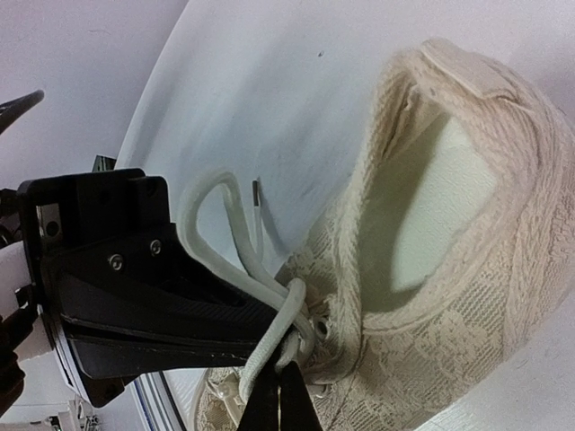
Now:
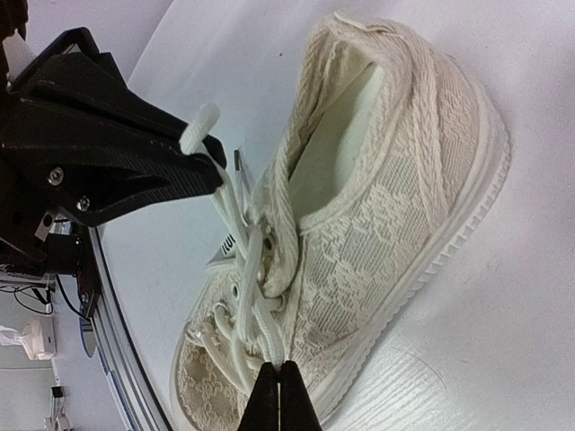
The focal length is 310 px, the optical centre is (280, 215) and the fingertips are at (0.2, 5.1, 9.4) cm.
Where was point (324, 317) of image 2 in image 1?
[363, 424]
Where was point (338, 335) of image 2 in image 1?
out of view
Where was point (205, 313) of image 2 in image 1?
[228, 370]
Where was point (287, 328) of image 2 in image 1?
[325, 418]
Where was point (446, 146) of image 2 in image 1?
[550, 273]
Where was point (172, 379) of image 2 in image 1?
[191, 421]
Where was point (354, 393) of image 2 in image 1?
out of view
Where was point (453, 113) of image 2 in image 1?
[567, 224]
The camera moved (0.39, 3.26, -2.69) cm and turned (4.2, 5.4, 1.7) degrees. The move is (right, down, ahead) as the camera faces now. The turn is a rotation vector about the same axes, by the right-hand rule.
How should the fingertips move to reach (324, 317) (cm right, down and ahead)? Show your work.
Match in image 1: (363, 424)
Lens distortion: too large to triangulate
Depth ≈ 9.8 cm
Right of the camera ≈ 1.4 cm
Down from the camera ≈ 3.4 cm
Offset = (right, down, depth) − fingertips = (1.4, 3.4, 9.8) − (0.2, 5.1, 9.4) = (1.2, -1.7, 0.4) cm
Would closing now pinch that exact spot? maybe
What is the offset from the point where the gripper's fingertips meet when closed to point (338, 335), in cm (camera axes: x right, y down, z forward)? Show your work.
Match in image 1: out of view, so can't triangulate
Depth ≈ 9.8 cm
Right of the camera ≈ 1.9 cm
Down from the camera ≈ 4.0 cm
Offset = (right, down, depth) − fingertips = (1.9, 4.0, 9.8) − (0.2, 5.1, 9.4) = (1.7, -1.1, 0.4) cm
Would closing now pinch that exact spot? maybe
